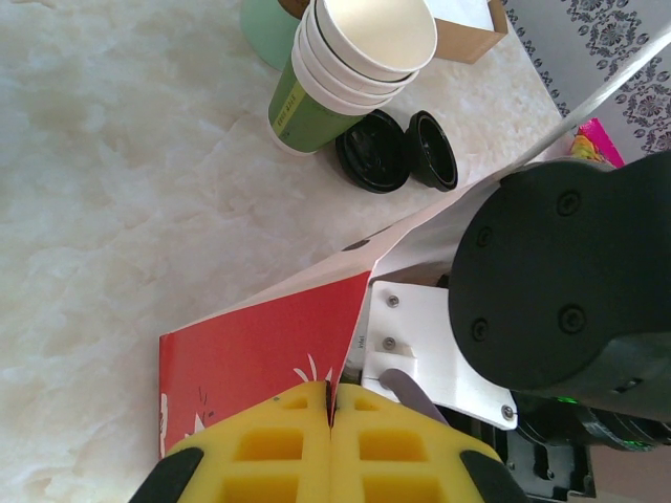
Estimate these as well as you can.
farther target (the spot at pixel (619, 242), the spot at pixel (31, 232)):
The spot at pixel (31, 232).
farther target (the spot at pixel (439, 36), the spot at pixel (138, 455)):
The spot at pixel (439, 36).
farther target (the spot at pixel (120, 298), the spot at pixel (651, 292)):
The spot at pixel (120, 298).
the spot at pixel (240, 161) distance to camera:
0.370 m.
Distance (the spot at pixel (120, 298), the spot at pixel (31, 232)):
0.075 m.
